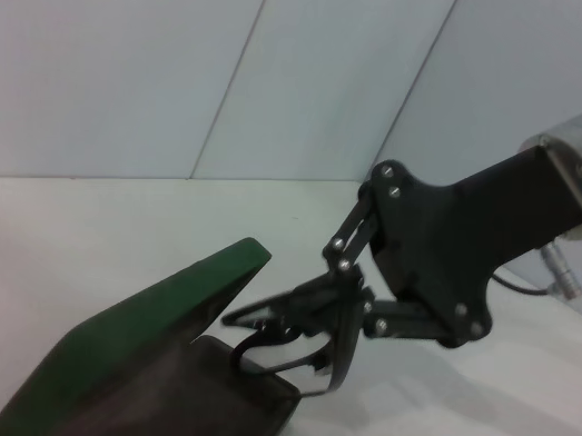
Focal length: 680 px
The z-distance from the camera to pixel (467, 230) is 31.2 cm.
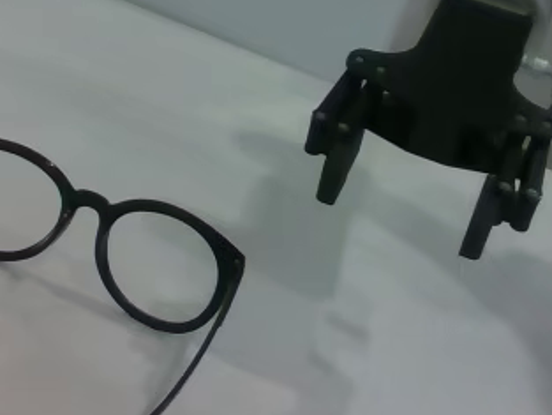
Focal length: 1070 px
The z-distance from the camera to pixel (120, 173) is 59.4 cm.
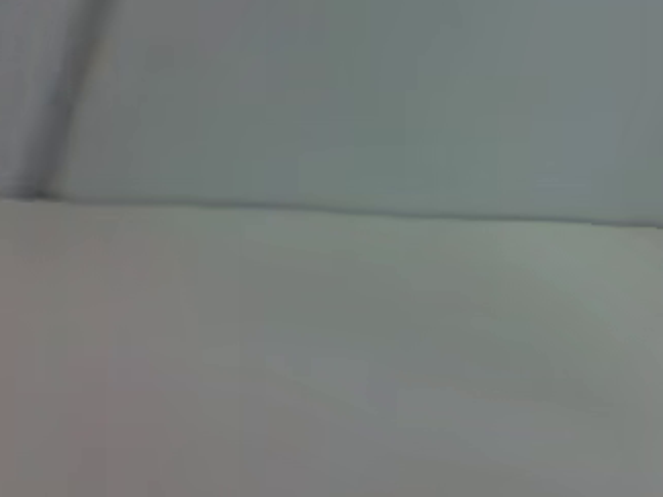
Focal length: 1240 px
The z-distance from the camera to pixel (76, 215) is 32.8 cm.
